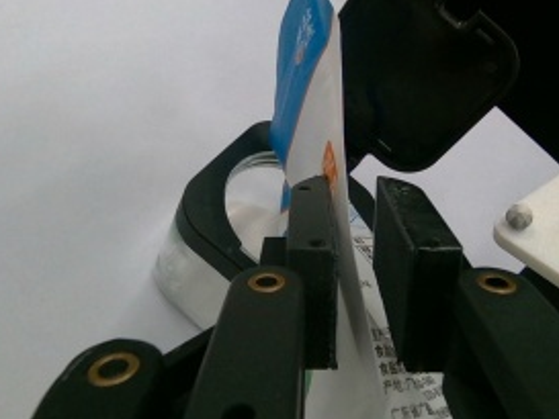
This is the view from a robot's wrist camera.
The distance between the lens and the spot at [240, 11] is 361mm.
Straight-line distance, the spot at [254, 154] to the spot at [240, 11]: 220mm.
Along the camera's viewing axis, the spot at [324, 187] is 112mm out.
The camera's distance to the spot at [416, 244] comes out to 78mm.
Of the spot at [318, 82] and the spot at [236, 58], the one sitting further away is the spot at [236, 58].
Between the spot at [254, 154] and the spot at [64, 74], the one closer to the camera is the spot at [254, 154].
